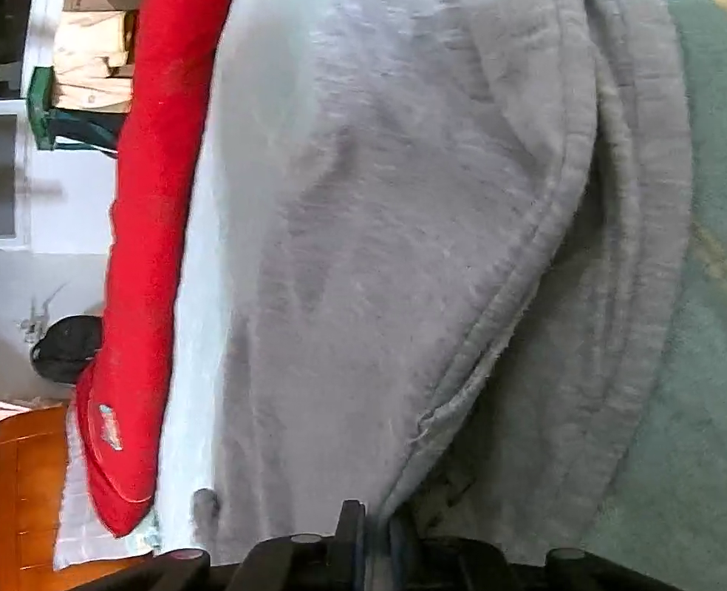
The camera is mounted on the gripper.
Does the spot at (83,47) appear deeper in the image than the spot at (269,112)?
A) Yes B) No
A) Yes
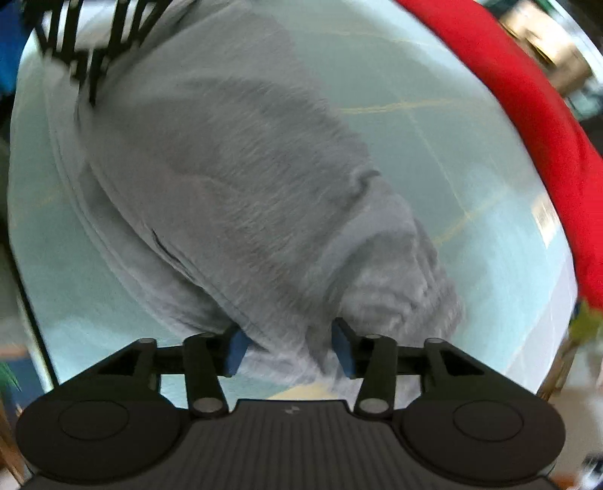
Does the spot at (228,470) appear deeper in the image than the spot at (122,114)?
A) No B) Yes
A) No
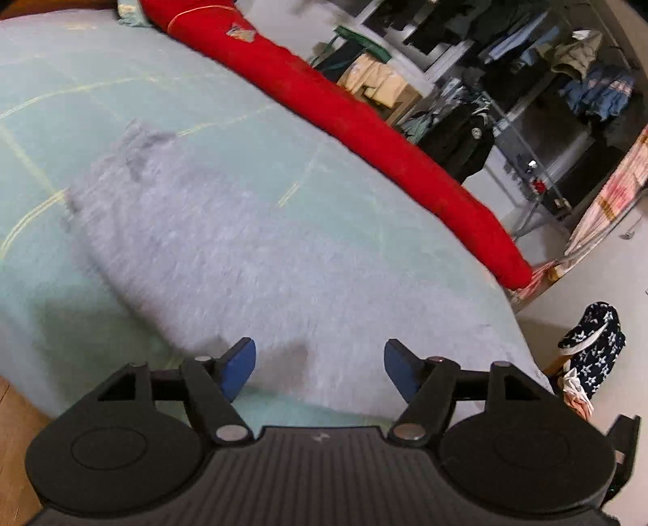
Does the spot at (453,232) appear deeper in the image than the spot at (175,129)?
A) No B) Yes
B) Yes
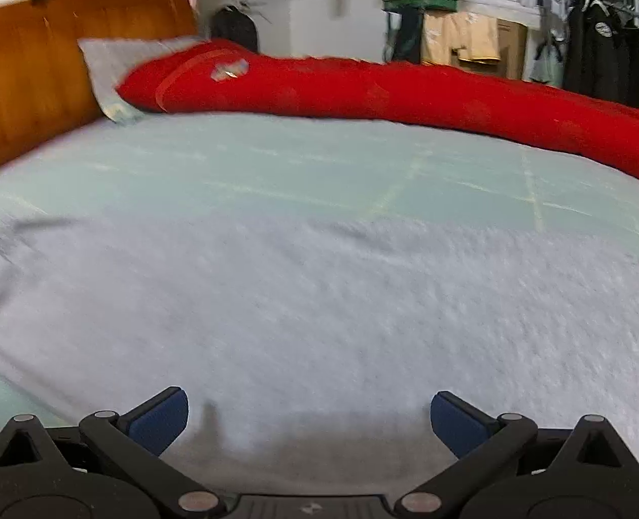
Does the spot at (614,287) appear deeper in the image than the spot at (74,90)?
A) No B) Yes
A) No
